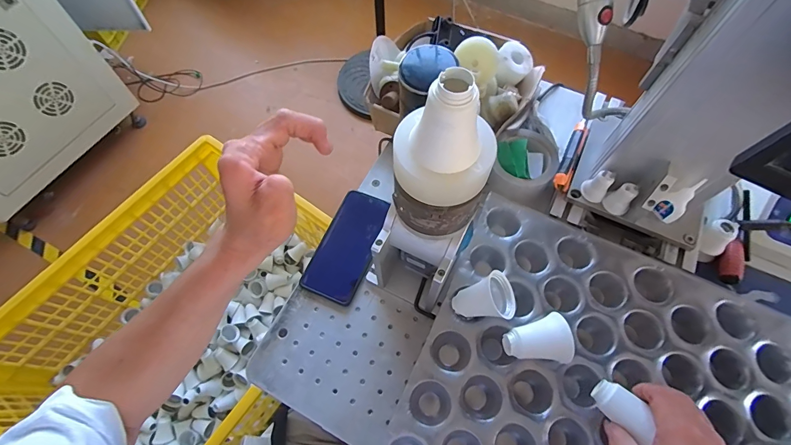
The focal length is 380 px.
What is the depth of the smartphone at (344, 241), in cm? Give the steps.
Edge pixels: (375, 197), (322, 296)
Actual size across the line of sight: about 15.9 cm
Size in the image = sqrt((375 - 322)^2 + (296 - 197)^2) = 112 px
Distance = focal length * actual size / size in the image = 380 * 15.9 / 112 = 53.9 cm
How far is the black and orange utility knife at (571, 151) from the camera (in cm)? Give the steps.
Edge pixels: (584, 119), (558, 190)
Actual size across the line of sight: about 10.5 cm
Size in the image = sqrt((584 - 558)^2 + (190 - 119)^2) = 76 px
Distance = focal length * actual size / size in the image = 380 * 10.5 / 76 = 52.5 cm
